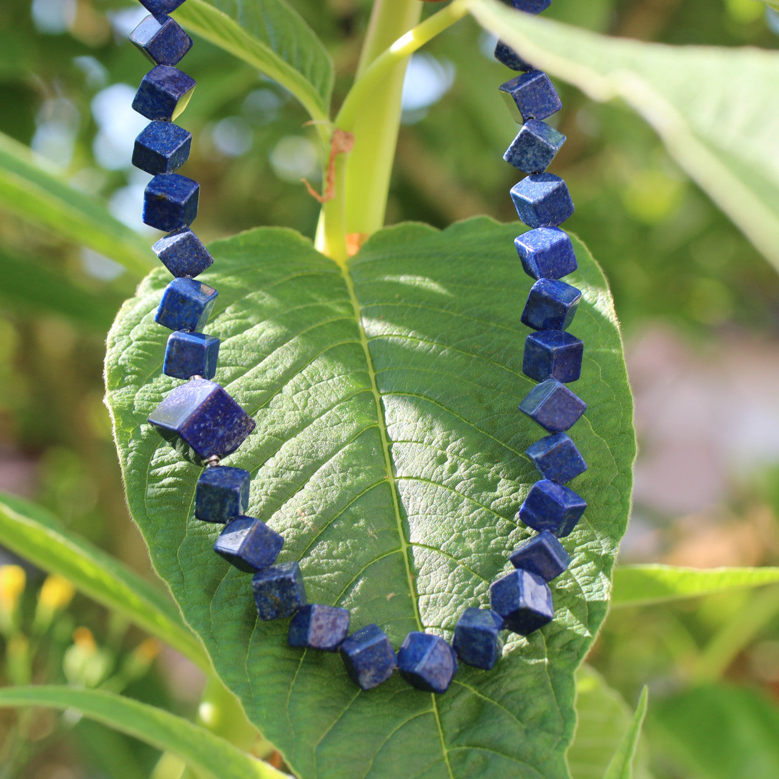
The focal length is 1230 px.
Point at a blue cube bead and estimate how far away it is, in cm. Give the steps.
Pixel: (203, 419)
Edges: (160, 403), (248, 433)
Apparent span = sqrt((248 - 160)**2 + (433 - 403)**2) = 93 px
Actual span ~ 1.4 cm
Distance from the camera = focal length * actual span / apparent span = 1230 * 1.4 / 93 = 18.5 cm
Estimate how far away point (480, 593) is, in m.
0.183
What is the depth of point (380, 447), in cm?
19.0
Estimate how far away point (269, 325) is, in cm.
19.8
